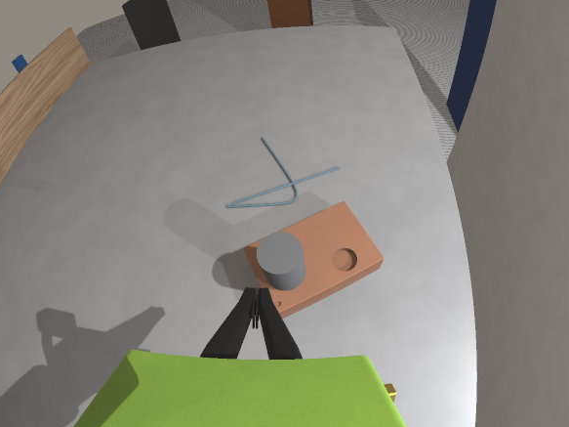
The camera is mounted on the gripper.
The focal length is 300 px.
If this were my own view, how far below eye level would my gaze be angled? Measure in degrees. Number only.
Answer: 57
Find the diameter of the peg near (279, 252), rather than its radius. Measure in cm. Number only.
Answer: 4.5
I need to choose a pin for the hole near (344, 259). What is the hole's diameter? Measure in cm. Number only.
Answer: 2.8
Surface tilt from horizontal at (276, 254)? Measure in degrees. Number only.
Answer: 0
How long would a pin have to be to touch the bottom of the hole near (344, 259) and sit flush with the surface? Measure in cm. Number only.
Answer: 0.7
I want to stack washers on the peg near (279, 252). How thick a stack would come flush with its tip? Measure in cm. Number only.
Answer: 5.2
